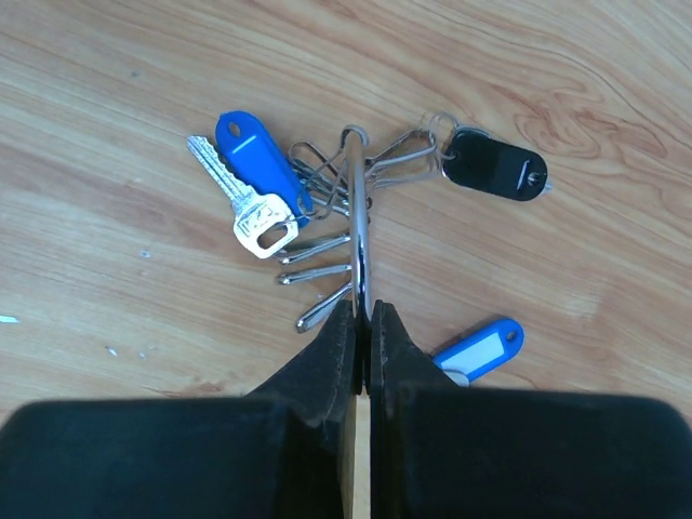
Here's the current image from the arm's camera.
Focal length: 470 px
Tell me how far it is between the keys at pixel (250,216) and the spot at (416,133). 7.6 centimetres
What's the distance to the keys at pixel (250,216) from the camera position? 17.3 centimetres
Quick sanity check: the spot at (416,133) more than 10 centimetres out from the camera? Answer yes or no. yes
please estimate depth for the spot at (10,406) 17.7 centimetres
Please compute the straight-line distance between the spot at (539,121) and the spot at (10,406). 24.1 centimetres
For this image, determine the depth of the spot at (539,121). 19.9 centimetres
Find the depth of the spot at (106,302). 17.8 centimetres
